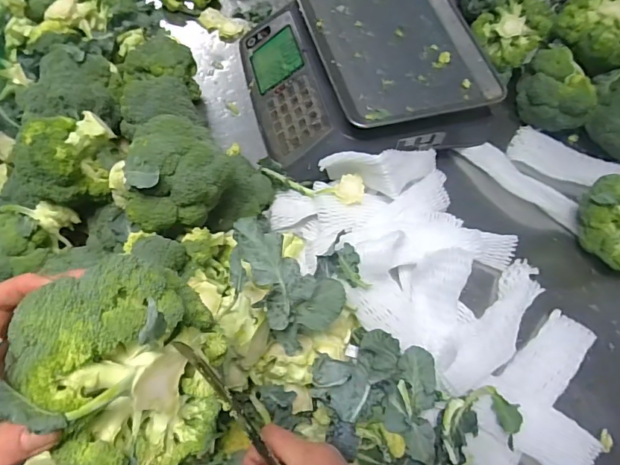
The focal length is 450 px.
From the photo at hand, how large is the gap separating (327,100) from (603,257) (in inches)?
17.29

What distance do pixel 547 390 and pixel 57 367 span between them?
1.820 feet

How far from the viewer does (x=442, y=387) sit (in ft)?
1.713

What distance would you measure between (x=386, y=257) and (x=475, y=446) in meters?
0.250

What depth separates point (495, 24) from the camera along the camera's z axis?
74.0 cm

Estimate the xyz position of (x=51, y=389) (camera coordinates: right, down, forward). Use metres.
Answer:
(-0.135, 0.082, 0.228)

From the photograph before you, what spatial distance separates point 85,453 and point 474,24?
0.815 m

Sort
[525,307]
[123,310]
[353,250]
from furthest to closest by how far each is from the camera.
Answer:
[525,307], [353,250], [123,310]

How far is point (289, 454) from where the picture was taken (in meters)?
0.289

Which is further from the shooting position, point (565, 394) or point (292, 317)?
point (565, 394)

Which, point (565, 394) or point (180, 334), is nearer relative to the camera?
point (180, 334)

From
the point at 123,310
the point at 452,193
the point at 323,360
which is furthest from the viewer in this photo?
the point at 452,193

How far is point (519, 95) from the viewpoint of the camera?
0.715m

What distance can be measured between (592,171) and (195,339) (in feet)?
2.155

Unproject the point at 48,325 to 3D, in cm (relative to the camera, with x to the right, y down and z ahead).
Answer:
(-13.9, 5.0, 23.4)

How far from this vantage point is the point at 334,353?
0.504 m

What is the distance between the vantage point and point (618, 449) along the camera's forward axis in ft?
1.804

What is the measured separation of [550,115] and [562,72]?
6.7 centimetres

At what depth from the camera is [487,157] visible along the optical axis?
2.294 feet

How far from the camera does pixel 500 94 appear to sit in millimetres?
624

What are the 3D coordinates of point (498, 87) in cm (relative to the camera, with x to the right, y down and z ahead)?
(26.2, -20.0, 63.4)

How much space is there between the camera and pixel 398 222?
2.008ft

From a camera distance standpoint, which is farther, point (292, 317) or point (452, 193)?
point (452, 193)
